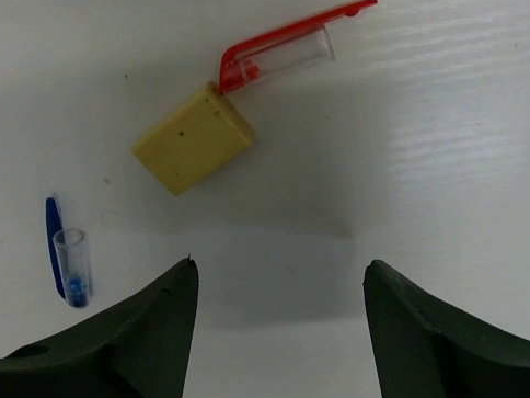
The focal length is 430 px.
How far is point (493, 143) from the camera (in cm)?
14.2
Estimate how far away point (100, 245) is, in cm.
16.7
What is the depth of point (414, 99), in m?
0.135
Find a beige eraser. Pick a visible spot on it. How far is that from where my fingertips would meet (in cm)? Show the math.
Where the fingertips would meet: pixel (281, 267), depth: about 14.9 cm
Beige eraser: pixel (205, 133), depth: about 13.1 cm
Ahead = object depth - fingertip depth = 13.1 - 14.9 = -1.8 cm
Right of the fingertips: about -2.3 cm
Down from the fingertips: about -4.3 cm
Distance = sqrt(ahead^2 + right^2 + down^2) = sqrt((-1.8)^2 + (-2.3)^2 + (-4.3)^2) = 5.2 cm
